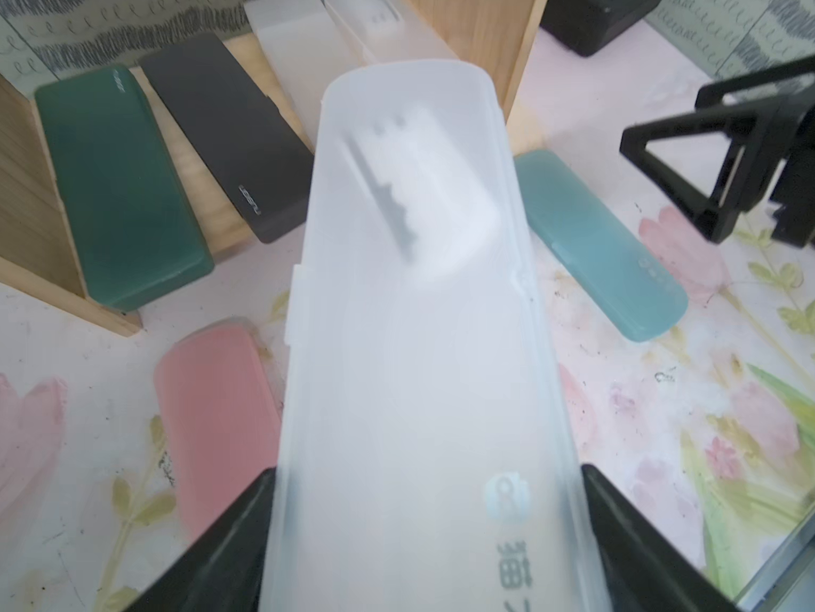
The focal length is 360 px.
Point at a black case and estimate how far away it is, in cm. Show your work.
Location: (258, 159)
Edges: (200, 156), (275, 104)
Span in pixels = sqrt((275 - 200)^2 + (156 - 104)^2) = 91 px
True span ≈ 7.0 cm
Depth = focal length * true span / span in pixels = 360 * 7.0 / 91 = 27.7 cm
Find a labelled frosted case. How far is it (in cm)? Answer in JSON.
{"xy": [386, 32], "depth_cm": 35.5}
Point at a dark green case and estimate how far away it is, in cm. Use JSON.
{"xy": [141, 246], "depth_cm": 24.1}
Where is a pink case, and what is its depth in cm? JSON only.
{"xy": [219, 410], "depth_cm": 27.3}
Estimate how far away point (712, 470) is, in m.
0.299
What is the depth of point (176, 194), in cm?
25.8
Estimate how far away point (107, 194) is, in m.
0.253
